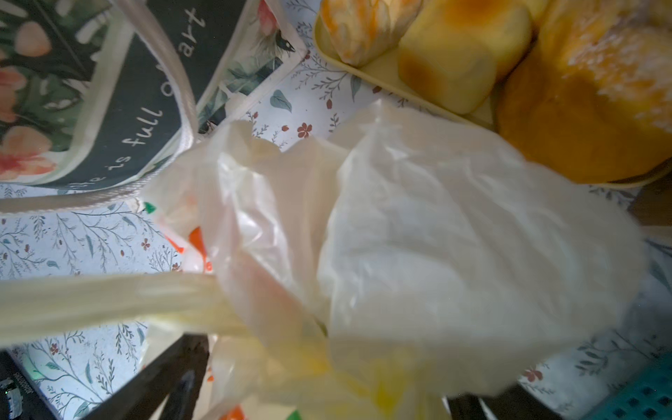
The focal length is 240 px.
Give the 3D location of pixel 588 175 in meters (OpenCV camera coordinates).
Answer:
(0.177, -0.019, 0.157)

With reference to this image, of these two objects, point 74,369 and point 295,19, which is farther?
point 74,369

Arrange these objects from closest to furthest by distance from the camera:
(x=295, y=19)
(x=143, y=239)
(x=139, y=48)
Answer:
(x=139, y=48), (x=295, y=19), (x=143, y=239)

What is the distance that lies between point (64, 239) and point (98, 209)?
8.3 cm

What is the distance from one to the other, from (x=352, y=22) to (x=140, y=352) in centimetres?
42.0

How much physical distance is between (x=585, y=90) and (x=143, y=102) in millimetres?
267

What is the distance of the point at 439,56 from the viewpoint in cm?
17.4

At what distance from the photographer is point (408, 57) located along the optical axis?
189mm

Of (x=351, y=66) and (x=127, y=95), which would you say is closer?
(x=127, y=95)

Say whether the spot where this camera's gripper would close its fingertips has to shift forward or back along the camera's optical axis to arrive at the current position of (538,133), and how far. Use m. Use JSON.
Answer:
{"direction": "forward", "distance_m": 0.062}

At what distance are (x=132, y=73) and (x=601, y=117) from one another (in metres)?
0.267

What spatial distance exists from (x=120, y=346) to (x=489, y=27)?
497mm

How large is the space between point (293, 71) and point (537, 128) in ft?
0.741

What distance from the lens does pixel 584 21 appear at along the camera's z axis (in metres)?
0.118

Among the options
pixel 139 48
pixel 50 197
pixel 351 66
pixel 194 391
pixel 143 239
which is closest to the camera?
pixel 194 391

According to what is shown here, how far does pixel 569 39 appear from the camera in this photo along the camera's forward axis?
12.4cm

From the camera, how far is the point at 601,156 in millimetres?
141

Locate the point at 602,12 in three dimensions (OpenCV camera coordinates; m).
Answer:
(0.136, -0.087, 0.114)

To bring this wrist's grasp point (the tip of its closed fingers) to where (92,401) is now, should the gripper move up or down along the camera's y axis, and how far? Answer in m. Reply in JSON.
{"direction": "down", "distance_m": 0.194}

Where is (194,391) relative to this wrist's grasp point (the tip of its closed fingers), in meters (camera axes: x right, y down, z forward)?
(-0.042, 0.007, -0.017)

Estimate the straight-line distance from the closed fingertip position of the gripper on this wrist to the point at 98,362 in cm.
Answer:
39.9

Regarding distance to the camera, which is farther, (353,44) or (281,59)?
(281,59)

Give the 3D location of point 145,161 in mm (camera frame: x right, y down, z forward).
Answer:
(-157, -35, 206)

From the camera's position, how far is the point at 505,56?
0.541 ft

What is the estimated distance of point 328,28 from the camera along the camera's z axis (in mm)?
216

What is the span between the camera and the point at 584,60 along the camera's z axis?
4.77 inches

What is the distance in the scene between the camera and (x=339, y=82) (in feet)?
0.814
